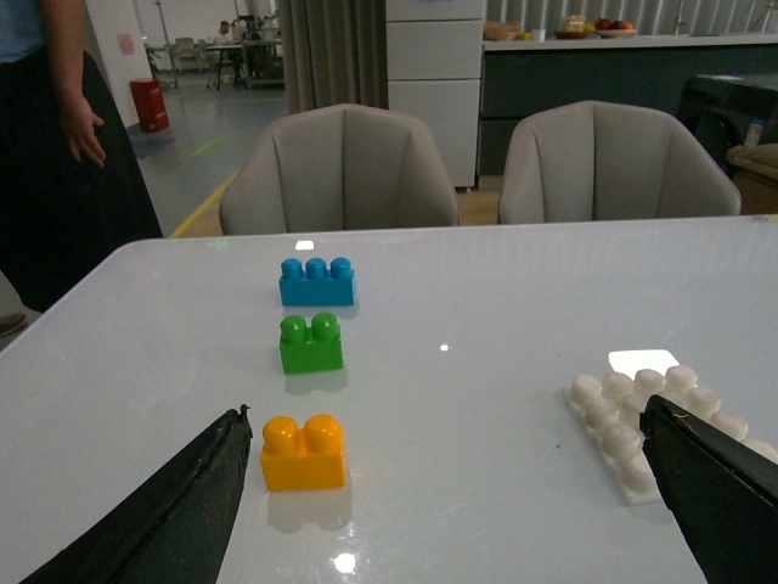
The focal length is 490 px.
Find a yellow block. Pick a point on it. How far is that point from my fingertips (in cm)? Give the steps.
Where the fingertips would meet: at (431, 401), depth ≈ 10.2 cm
Yellow block: at (302, 451), depth ≈ 36.8 cm
Forward = object depth − fingertip depth = 36.8 − 10.2 = 26.6 cm
Right of the fingertips ≈ -7.5 cm
Down from the fingertips ≈ 9.5 cm
Distance = √(forward² + right² + down²) = √(26.6² + (-7.5)² + 9.5²) = 29.2 cm
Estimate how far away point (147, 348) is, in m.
0.57
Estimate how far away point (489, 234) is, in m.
0.84
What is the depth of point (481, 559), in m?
0.34
